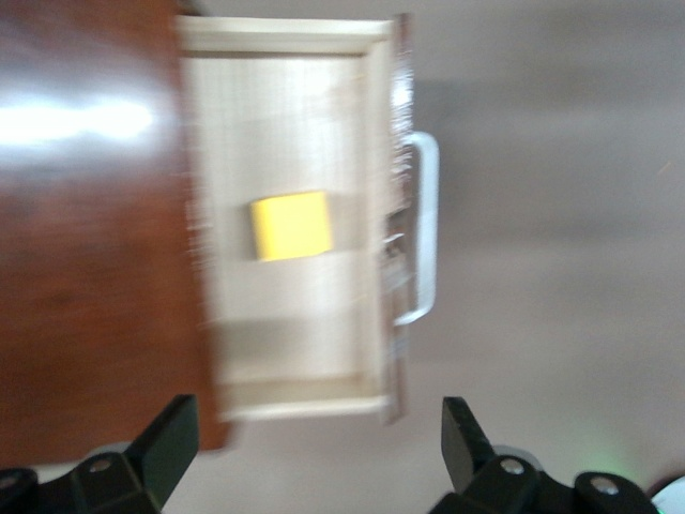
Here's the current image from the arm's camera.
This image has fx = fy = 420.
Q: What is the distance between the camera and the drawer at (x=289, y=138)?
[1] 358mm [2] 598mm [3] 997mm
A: [1] 358mm
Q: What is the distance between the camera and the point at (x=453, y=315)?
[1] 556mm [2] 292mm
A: [1] 556mm
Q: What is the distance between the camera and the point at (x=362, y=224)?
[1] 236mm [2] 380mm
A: [2] 380mm
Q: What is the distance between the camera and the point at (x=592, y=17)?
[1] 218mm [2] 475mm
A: [2] 475mm
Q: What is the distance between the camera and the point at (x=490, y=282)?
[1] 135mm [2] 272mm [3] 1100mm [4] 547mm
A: [4] 547mm
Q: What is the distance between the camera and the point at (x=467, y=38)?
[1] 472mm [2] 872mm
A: [1] 472mm
